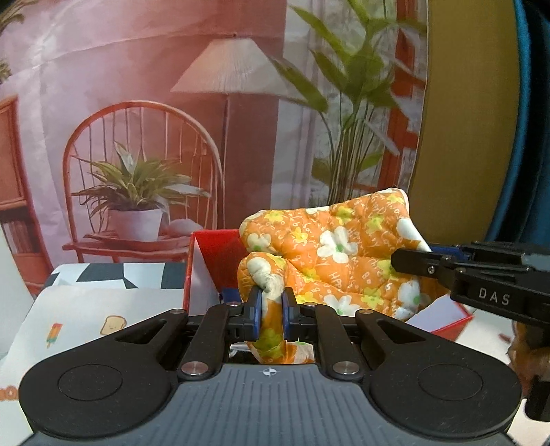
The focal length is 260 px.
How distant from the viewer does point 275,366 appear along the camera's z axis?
61 mm

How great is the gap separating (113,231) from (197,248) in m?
0.363

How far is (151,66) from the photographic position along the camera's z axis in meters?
0.404

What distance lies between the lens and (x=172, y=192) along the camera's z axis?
541 mm

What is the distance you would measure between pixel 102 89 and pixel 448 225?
986 millimetres

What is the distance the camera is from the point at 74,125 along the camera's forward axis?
41.3cm

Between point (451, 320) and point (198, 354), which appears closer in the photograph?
point (198, 354)

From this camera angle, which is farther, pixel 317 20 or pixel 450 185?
pixel 450 185

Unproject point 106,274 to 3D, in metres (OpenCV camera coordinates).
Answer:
(-0.323, 0.088, 0.429)

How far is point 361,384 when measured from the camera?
5.3 centimetres

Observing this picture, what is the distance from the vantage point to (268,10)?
395 millimetres

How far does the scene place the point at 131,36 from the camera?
0.360 m

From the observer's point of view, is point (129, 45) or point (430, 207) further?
point (430, 207)

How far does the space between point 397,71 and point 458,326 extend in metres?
0.574

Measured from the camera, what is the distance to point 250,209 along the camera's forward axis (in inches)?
23.44

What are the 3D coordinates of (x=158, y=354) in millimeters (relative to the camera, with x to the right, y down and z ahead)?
(-32, 36, 63)

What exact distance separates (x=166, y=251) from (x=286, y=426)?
2.039 feet
